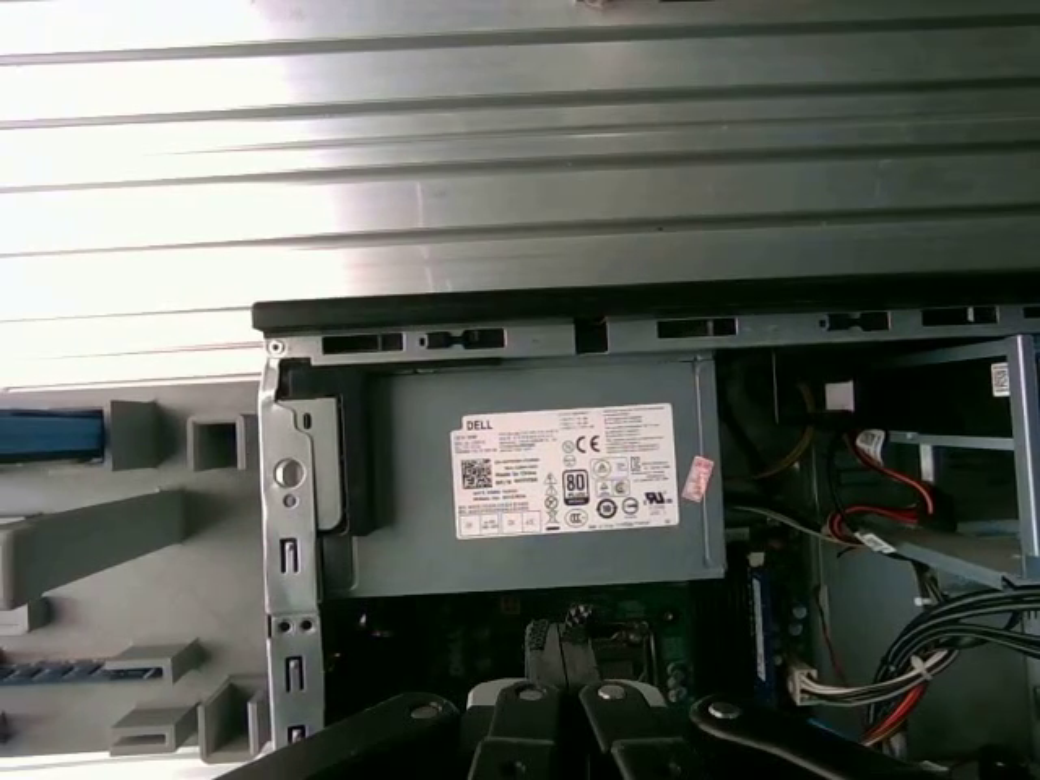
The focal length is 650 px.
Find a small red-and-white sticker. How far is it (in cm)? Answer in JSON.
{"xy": [701, 478], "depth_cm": 22.2}
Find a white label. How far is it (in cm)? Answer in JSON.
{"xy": [564, 472], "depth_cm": 22.1}
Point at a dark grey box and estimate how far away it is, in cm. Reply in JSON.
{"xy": [407, 537], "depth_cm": 21.8}
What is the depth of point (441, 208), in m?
0.38
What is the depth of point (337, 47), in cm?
38.2
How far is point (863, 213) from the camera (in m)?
0.39
